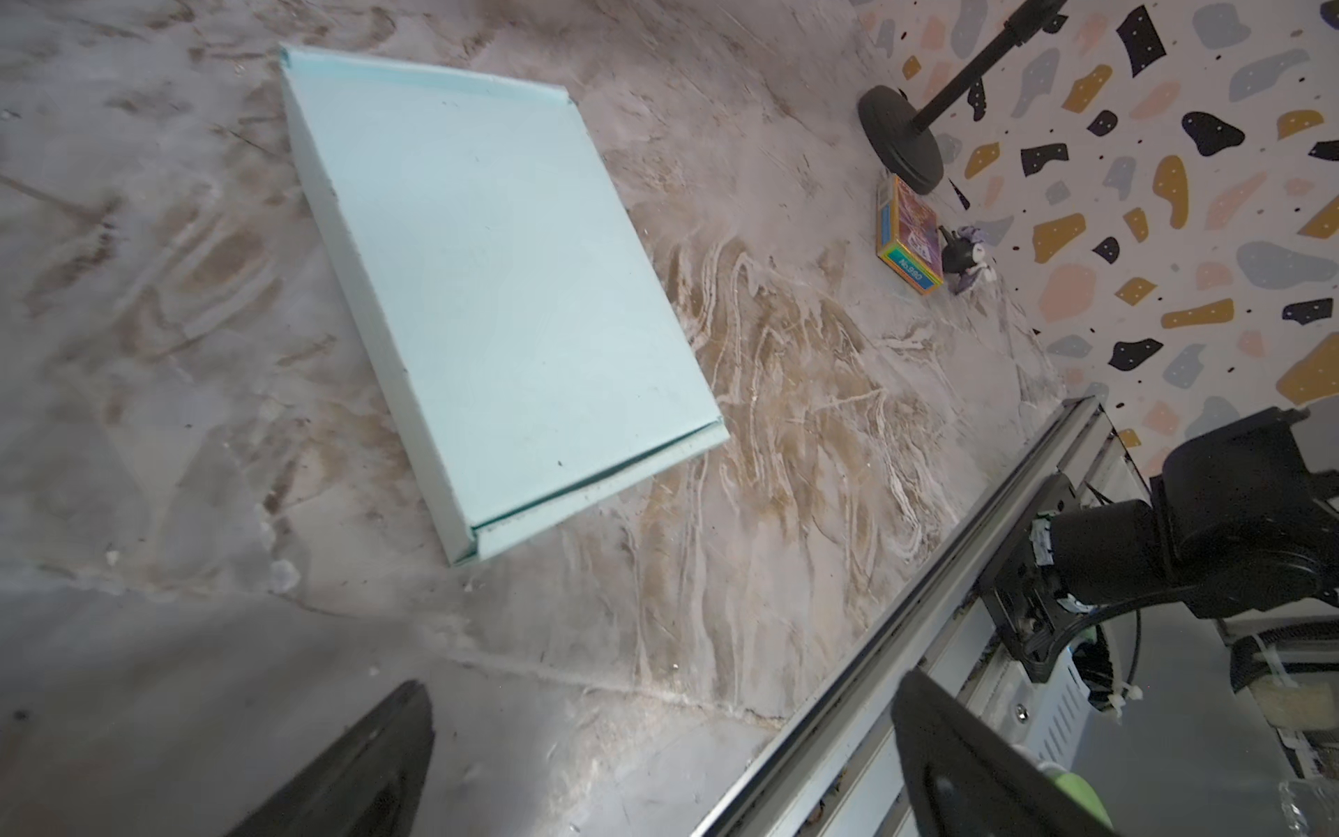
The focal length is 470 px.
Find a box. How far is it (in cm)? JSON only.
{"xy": [909, 224], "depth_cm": 39.7}
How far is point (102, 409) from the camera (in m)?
0.127
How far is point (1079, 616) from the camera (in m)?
0.330
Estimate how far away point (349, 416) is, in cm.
15.6
